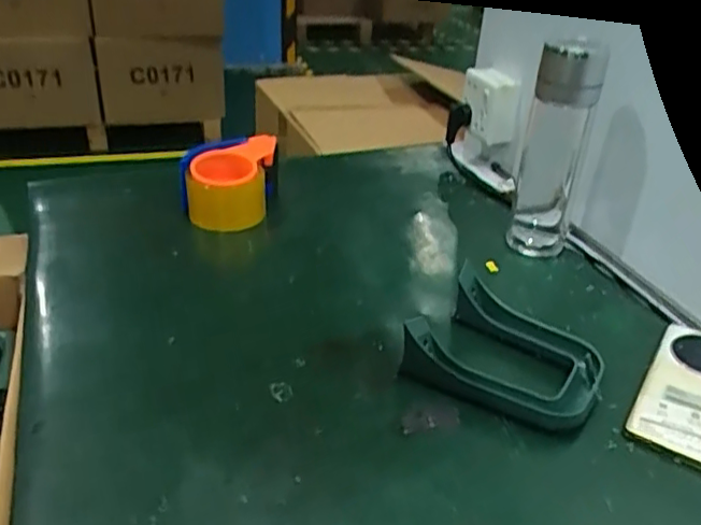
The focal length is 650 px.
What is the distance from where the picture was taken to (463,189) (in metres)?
0.933

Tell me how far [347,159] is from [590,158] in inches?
14.08

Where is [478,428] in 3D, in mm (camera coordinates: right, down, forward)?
(106, 138, 535)

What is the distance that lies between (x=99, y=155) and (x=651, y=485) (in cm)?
220.0

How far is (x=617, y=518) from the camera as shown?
470mm

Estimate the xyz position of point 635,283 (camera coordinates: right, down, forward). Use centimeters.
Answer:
(32.2, 2.4, 72.9)

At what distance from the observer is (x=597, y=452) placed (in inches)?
20.59

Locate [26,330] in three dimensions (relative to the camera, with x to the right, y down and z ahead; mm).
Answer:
(-316, 67, 629)

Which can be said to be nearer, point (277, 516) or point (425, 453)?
point (277, 516)

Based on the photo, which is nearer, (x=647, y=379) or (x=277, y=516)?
(x=277, y=516)

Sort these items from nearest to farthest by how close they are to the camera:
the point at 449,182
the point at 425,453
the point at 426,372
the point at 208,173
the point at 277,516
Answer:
the point at 277,516 < the point at 425,453 < the point at 426,372 < the point at 208,173 < the point at 449,182

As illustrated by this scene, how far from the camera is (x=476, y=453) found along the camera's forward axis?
0.513 metres

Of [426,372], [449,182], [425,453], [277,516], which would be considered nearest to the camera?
[277,516]

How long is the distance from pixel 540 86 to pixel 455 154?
1.144 ft

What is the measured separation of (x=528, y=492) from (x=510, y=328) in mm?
175

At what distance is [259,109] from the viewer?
142.7 centimetres

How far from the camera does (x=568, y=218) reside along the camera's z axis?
2.548 feet

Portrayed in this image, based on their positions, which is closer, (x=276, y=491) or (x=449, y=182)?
(x=276, y=491)

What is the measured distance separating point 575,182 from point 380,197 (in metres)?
0.264

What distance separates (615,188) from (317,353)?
41.0 cm

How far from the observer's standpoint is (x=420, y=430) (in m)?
0.535

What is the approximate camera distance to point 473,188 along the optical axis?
93.0 centimetres

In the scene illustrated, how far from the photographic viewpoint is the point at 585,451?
0.524 m
